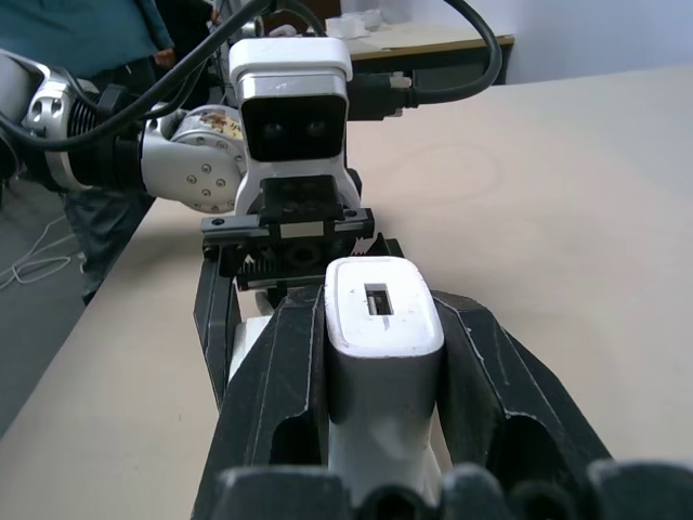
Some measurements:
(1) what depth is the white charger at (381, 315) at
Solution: about 3.2 in
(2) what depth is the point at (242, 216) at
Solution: about 7.1 in
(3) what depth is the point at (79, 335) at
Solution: about 8.9 in
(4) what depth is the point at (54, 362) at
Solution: about 8.3 in
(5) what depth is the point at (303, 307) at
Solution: about 3.2 in
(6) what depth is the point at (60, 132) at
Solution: about 9.5 in
